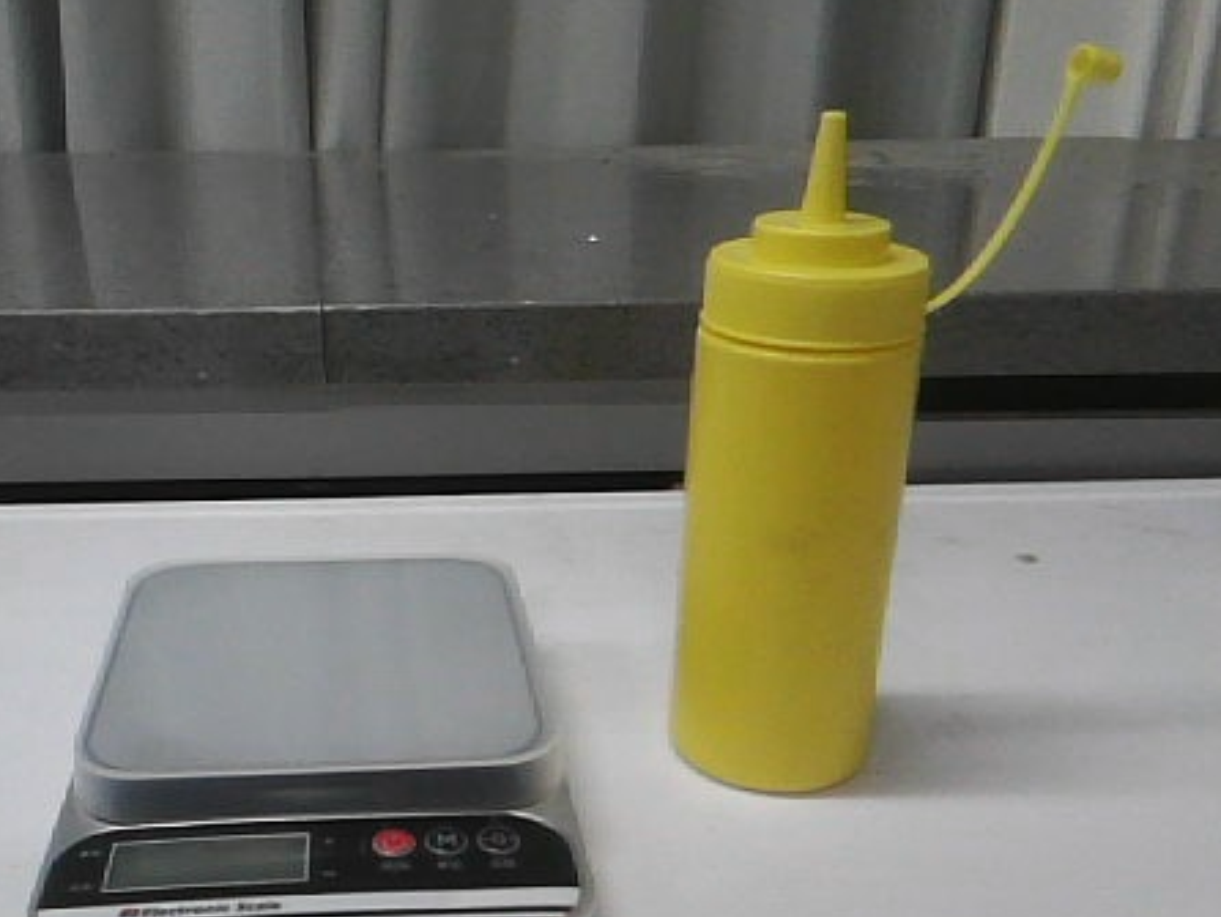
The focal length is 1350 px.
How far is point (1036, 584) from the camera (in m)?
0.560
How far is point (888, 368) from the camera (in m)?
0.374
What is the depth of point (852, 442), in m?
0.378
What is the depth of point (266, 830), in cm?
37.5
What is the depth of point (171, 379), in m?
0.639
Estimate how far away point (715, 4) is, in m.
1.239
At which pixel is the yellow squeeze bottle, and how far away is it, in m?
(814, 329), 0.368 m
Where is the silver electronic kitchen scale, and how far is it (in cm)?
(313, 806), 37.9 cm
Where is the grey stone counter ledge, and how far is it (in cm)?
(1123, 269), 123.0 cm
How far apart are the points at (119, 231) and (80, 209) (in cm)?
4.8
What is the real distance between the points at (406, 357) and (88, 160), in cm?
70.0
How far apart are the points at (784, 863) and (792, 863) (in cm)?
0.2
